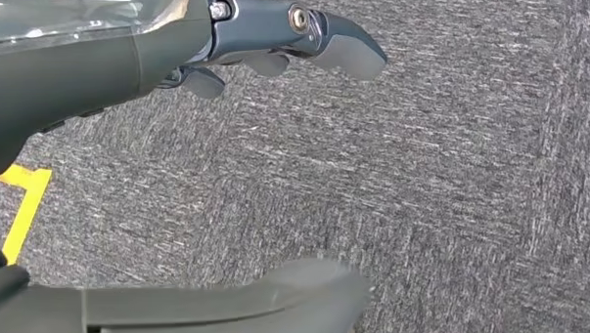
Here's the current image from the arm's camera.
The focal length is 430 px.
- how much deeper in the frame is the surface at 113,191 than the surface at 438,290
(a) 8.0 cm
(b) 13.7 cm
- a
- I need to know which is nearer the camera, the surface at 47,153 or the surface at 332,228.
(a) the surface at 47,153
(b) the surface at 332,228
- b
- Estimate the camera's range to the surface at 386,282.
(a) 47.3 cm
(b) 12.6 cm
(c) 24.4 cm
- a
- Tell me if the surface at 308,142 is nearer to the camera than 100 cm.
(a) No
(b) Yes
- b
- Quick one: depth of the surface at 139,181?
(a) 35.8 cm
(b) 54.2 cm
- b
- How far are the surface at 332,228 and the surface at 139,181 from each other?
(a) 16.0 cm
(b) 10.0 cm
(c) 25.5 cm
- c
